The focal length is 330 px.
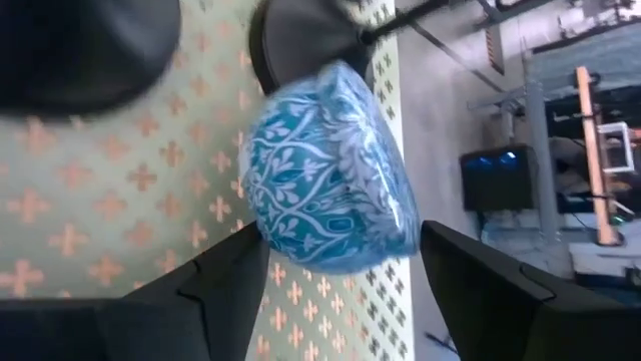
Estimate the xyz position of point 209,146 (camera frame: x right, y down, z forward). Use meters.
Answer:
(-0.034, -0.010, 0.100)

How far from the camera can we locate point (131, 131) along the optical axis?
0.278 ft

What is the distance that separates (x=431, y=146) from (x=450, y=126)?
1.293ft

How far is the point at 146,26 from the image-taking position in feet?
0.28

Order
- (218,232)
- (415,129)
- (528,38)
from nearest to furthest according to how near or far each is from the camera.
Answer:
(218,232) < (415,129) < (528,38)

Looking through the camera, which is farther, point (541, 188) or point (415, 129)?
point (541, 188)

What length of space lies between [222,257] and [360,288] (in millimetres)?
83

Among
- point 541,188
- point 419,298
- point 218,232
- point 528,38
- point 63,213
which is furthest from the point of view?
point 528,38

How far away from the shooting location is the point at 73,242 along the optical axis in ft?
0.24

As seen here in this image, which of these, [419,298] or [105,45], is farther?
[419,298]

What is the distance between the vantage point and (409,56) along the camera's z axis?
2.24 metres

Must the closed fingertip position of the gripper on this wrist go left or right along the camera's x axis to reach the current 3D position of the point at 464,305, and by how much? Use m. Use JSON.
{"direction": "right", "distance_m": 0.026}

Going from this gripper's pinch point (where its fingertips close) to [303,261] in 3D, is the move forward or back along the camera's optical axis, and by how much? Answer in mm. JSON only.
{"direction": "back", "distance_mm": 24}

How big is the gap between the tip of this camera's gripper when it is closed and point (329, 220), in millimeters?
30

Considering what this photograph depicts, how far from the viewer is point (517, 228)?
279.5cm

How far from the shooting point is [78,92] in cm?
7.5

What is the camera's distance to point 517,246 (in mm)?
2881

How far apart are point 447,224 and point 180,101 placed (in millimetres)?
2521

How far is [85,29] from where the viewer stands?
73 mm

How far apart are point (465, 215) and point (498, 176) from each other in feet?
1.28

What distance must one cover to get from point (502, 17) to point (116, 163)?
417.4cm

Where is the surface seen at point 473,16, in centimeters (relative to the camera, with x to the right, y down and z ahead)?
(155.5, -162.6, 324.6)

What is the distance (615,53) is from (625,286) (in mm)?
2193

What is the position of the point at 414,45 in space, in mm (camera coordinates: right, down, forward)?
(679, -944, 2307)

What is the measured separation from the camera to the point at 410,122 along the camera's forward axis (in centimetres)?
214.4

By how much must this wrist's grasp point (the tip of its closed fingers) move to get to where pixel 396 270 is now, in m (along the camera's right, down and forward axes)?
(0.029, 0.028, 0.055)
